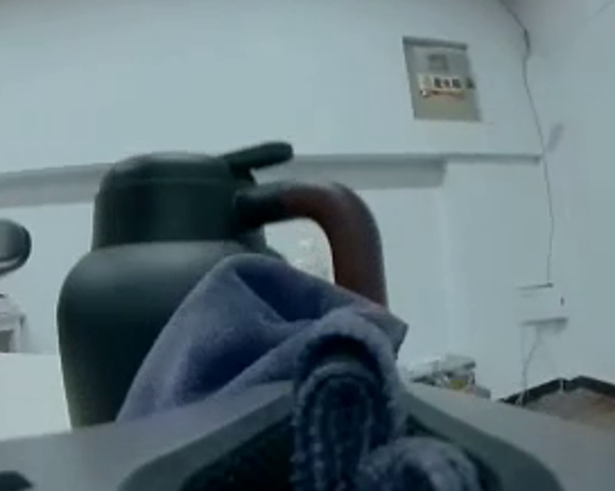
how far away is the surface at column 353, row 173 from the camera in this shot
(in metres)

approximately 1.82m

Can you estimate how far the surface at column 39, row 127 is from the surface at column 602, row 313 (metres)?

approximately 3.23m

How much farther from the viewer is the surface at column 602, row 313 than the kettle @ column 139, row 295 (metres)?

approximately 1.34m

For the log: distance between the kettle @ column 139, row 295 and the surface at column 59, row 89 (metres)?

approximately 2.13m

